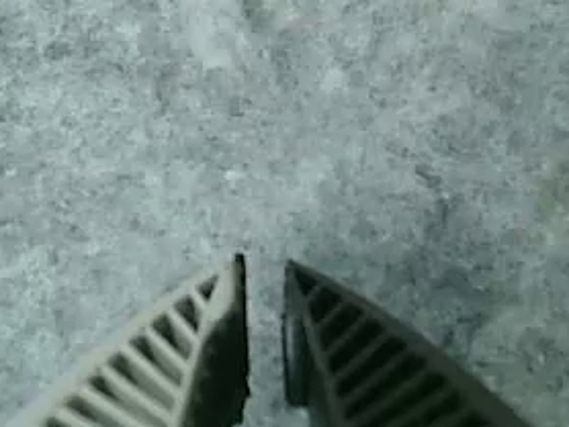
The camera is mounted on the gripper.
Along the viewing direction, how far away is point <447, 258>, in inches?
approximately 5.6 in

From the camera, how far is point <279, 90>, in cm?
approximately 15.0 cm

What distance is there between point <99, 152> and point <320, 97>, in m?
approximately 0.037 m

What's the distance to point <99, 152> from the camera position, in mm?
approximately 150 mm

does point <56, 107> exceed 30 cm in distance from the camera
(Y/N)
N

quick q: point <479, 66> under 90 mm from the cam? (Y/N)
N

